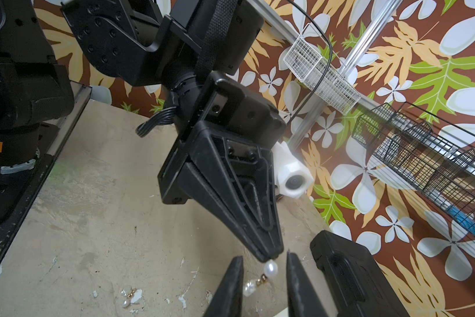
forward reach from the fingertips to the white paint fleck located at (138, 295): 8.4 cm
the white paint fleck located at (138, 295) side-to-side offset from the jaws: 16.1 cm to the left
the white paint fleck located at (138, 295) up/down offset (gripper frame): 17.2 cm down
